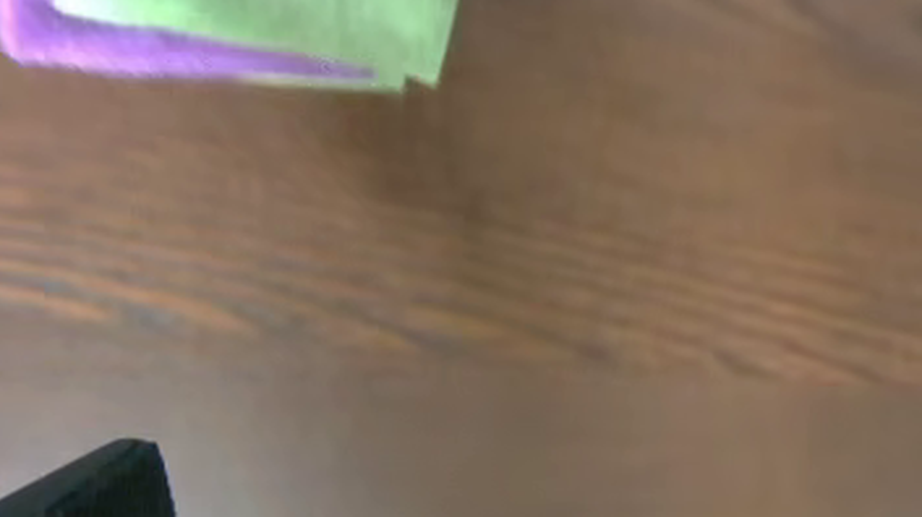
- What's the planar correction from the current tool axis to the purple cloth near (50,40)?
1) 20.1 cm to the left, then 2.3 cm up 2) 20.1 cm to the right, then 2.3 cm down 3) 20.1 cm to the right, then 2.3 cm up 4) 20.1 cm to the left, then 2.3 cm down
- 4
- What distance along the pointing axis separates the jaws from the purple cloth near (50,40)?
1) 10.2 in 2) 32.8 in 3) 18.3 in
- 1
